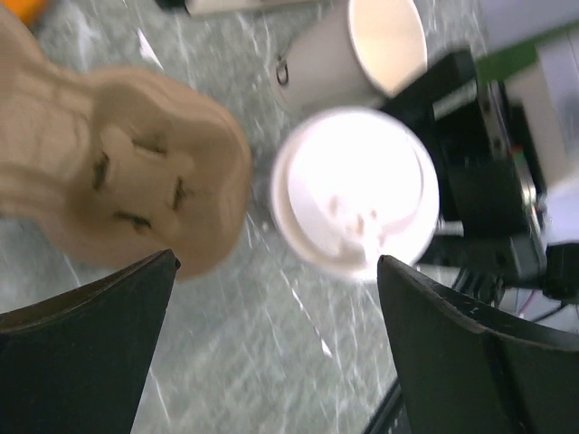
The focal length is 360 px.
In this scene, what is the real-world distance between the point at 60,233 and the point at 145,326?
7.2 centimetres

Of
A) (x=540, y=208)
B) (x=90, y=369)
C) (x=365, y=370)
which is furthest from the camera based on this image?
(x=365, y=370)

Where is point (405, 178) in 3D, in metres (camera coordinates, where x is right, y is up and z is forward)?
(0.060, 0.021, 0.180)

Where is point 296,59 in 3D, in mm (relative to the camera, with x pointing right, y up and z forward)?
(7, 130, 287)

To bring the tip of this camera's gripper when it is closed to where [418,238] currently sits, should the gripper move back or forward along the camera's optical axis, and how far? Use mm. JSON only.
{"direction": "forward", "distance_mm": 26}

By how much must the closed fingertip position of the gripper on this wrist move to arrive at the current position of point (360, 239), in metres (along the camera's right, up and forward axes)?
(0.040, 0.008, 0.018)

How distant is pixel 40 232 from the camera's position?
20.9cm

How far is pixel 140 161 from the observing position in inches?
8.59

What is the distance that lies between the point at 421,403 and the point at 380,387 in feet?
1.113

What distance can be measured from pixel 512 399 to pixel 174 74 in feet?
0.901

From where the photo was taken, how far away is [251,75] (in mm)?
305

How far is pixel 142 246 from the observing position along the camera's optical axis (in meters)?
0.181

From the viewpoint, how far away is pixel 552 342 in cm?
6.1

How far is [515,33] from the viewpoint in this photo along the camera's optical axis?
0.622 m

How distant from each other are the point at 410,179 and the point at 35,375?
0.544 feet

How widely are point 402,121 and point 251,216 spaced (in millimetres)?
146

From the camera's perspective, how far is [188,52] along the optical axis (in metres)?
0.270

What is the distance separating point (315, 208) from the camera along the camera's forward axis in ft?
0.547

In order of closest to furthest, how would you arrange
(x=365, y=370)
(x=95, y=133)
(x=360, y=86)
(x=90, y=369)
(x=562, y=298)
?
1. (x=90, y=369)
2. (x=95, y=133)
3. (x=360, y=86)
4. (x=365, y=370)
5. (x=562, y=298)

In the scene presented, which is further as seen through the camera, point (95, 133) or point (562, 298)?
point (562, 298)

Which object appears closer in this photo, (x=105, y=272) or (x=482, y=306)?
(x=482, y=306)

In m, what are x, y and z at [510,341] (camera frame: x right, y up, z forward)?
(0.039, -0.022, 0.062)

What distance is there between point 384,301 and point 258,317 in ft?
0.598

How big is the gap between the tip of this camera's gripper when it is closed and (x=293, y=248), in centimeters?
1.7

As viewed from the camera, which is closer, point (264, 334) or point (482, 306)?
point (482, 306)

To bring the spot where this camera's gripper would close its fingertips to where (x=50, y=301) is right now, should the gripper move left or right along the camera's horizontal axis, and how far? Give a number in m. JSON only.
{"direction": "left", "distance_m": 0.056}

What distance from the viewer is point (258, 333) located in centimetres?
30.2
